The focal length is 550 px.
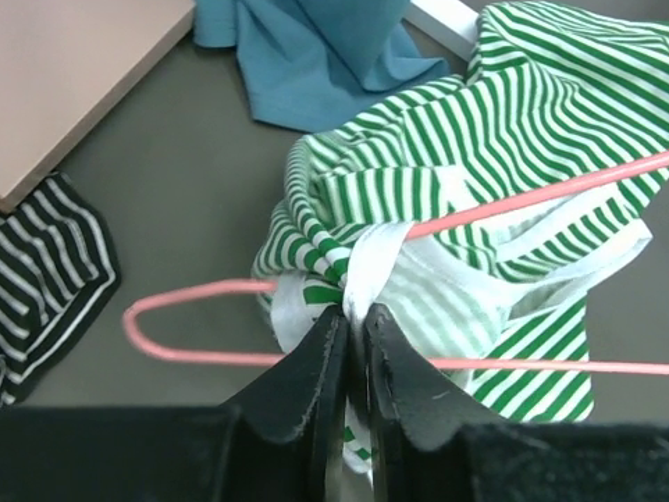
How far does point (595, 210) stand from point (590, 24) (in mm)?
153

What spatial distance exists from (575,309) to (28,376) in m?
0.289

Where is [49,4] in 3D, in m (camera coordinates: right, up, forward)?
(-0.171, 0.148, 0.328)

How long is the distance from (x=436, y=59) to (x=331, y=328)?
0.304 meters

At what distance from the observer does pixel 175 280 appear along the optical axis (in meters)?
0.311

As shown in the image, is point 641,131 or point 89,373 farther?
point 641,131

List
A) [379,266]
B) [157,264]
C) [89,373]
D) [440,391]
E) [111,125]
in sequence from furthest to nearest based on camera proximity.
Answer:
1. [111,125]
2. [157,264]
3. [89,373]
4. [379,266]
5. [440,391]

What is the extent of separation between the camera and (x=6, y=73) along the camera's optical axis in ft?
0.988

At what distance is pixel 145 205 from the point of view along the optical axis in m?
0.326

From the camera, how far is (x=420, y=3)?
41.1 cm

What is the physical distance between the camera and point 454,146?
1.053 feet

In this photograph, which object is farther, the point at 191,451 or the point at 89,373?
the point at 89,373

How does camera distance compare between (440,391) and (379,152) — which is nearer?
(440,391)

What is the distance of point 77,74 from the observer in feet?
1.015

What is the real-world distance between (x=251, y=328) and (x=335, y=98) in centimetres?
16.6

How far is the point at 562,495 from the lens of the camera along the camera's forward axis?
0.101ft

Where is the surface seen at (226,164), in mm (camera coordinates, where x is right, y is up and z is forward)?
(-69, 55, 346)

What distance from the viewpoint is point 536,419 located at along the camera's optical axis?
272 mm

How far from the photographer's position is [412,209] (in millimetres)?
267

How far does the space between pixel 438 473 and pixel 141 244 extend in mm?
297

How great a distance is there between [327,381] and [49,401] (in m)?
0.234

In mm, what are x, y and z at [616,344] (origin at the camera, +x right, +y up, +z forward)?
(180, -60, 340)

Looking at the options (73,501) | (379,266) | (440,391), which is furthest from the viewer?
(379,266)
